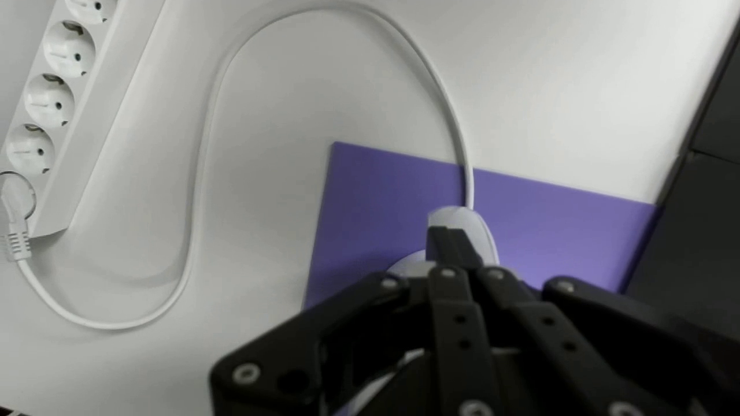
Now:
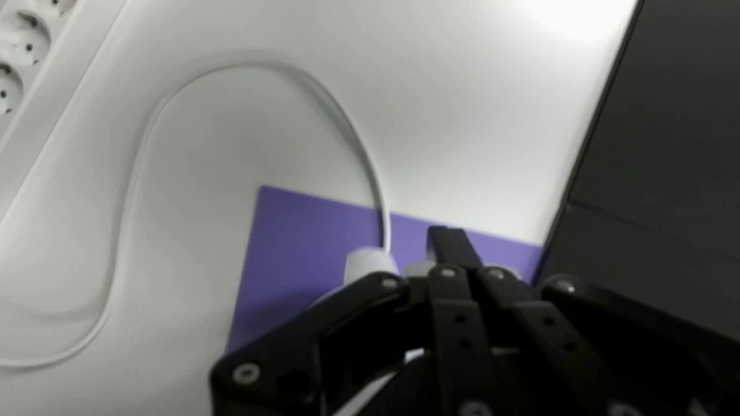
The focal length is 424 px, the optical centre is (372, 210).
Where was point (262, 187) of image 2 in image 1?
[335, 143]
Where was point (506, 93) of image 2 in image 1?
[615, 23]
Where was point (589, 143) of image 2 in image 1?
[720, 77]
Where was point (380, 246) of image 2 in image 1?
[463, 205]
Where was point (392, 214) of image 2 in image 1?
[475, 169]
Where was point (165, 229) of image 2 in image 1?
[237, 191]
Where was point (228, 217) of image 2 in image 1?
[299, 178]
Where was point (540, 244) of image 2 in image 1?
[651, 200]
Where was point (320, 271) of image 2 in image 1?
[398, 234]
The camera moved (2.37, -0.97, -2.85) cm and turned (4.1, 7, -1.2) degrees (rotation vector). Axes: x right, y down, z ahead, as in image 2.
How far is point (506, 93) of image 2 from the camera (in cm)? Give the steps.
In image 1: (615, 23)
Lens distortion: small
Without the rotation = (615, 23) rotated by (-4.1, -7, 1.2) degrees = (548, 72)
Disparity in x = 548 - 506 = 42 px
Pixels from centre = 548 - 372 = 176 px
Depth = (focal length * move right - pixels from centre * move ahead) / disparity = (424 * 2.37 - 176 * (-2.85)) / 42 = (1004.88 - (-501.6)) / 42 = 1506.48 / 42 = 35.9 cm
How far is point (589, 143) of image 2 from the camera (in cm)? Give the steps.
In image 1: (720, 77)
Lens distortion: small
Without the rotation = (720, 77) rotated by (-4.1, -7, 1.2) degrees = (638, 125)
Disparity in x = 638 - 589 = 49 px
Pixels from centre = 638 - 372 = 266 px
Depth = (focal length * move right - pixels from centre * move ahead) / disparity = (424 * 2.37 - 266 * (-2.85)) / 49 = (1004.88 - (-758.1)) / 49 = 1762.98 / 49 = 36.0 cm
